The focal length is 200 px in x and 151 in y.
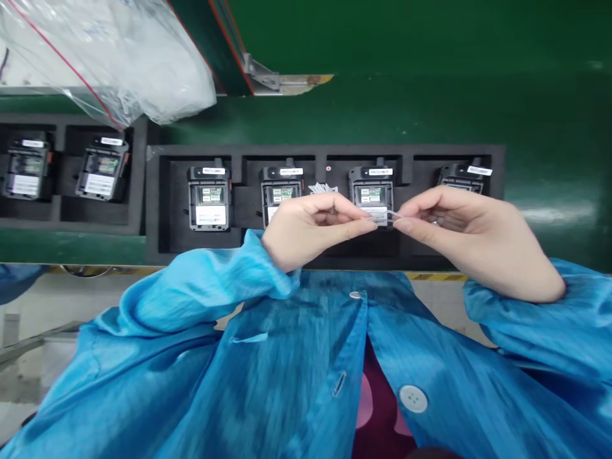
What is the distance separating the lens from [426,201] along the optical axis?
6.18 inches

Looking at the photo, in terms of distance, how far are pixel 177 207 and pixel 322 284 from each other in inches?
10.71

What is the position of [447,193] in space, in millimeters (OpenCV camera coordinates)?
(107, -36, 150)

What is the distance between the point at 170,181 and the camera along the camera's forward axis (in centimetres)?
30.8

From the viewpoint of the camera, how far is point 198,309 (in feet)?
0.648

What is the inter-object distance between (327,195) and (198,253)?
14.7cm

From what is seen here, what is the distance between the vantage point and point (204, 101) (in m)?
0.268

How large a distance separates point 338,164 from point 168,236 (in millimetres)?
295

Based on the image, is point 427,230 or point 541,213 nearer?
point 427,230

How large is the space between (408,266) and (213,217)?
1.007 feet

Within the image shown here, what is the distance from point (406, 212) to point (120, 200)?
1.278 feet

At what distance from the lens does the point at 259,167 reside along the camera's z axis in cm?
30.0

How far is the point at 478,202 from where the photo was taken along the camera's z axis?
138 millimetres

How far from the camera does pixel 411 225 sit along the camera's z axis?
0.513 ft

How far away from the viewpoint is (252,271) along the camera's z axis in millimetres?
163

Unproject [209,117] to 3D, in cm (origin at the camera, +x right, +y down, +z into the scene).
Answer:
(-15.6, -24.1, 33.0)

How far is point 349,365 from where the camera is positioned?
169 mm

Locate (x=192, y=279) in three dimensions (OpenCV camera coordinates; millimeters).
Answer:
(-104, 61, 185)

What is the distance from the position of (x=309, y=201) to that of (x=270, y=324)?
0.186 metres
